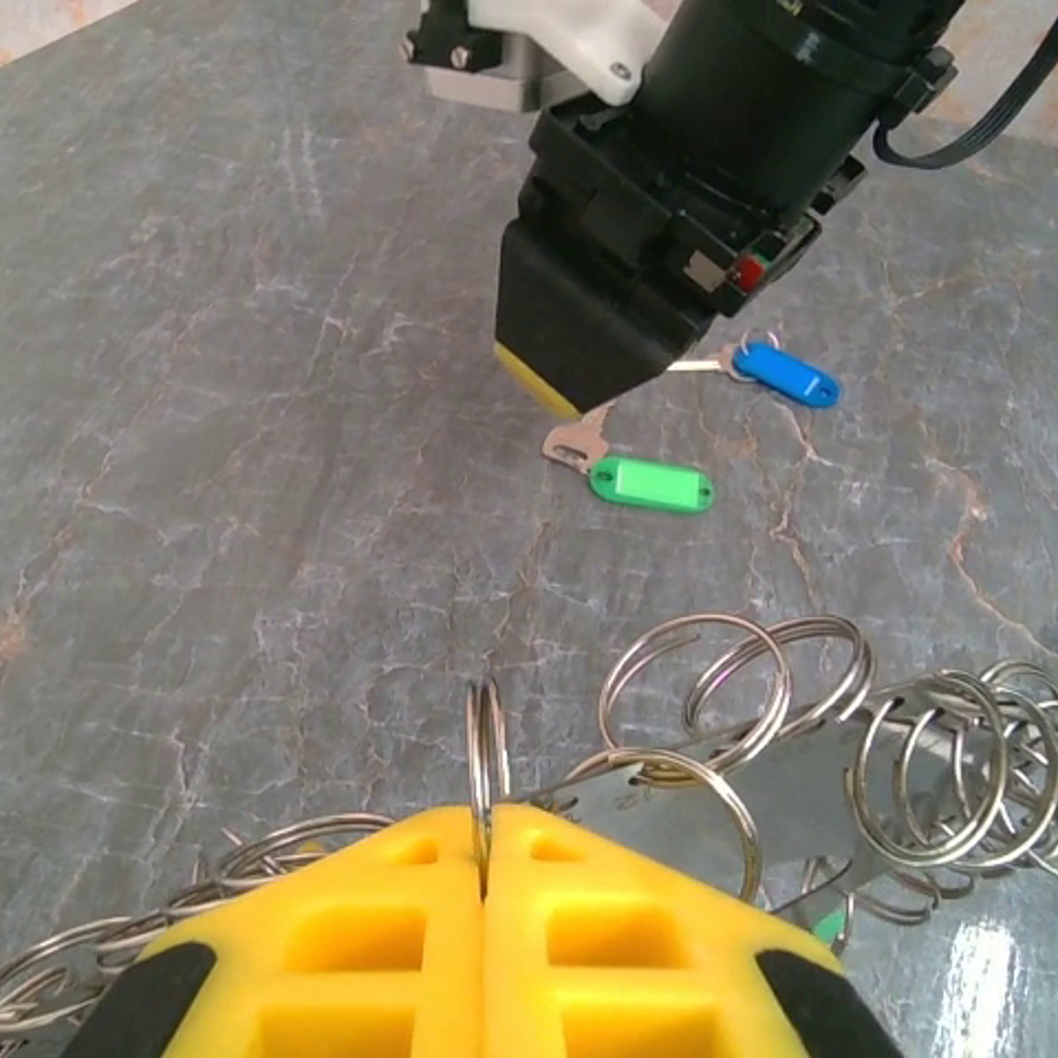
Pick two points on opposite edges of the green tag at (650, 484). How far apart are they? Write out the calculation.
Actual span ≈ 4.9 cm
Edge pixels: (590, 475), (713, 495)
Apparent span = sqrt((713 - 590)^2 + (495 - 475)^2) = 125 px
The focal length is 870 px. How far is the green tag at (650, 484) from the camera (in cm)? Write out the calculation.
Depth = focal length * actual span / apparent span = 870 * 4.9 / 125 = 34.1 cm
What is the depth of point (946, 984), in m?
0.231
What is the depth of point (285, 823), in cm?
25.6
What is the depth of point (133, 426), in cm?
35.8
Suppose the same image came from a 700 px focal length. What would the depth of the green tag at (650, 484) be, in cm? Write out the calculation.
Depth = focal length * actual span / apparent span = 700 * 4.9 / 125 = 27.4 cm
